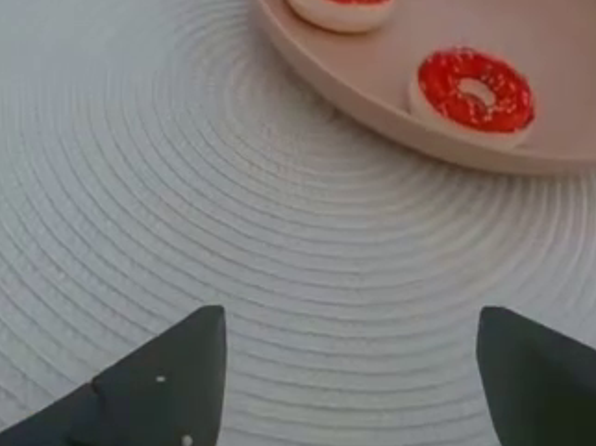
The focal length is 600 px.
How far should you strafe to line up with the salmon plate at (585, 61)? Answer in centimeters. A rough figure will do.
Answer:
Right 12cm.
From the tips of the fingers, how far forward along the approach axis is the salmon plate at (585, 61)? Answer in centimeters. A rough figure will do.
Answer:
19cm.
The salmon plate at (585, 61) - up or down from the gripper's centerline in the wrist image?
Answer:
Up.
